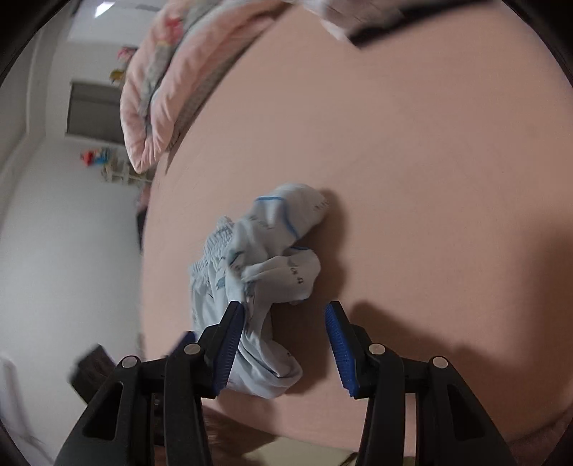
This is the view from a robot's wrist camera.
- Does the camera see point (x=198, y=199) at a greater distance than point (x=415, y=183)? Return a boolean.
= true
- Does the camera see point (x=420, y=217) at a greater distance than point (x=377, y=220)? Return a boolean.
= false
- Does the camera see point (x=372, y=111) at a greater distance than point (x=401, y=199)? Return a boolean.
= true
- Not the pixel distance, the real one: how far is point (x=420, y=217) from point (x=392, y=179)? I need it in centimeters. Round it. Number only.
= 4
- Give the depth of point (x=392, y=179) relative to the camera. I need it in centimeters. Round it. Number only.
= 14
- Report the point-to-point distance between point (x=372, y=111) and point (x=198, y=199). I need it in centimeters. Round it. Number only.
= 41
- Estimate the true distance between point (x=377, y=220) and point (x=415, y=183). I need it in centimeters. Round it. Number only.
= 4
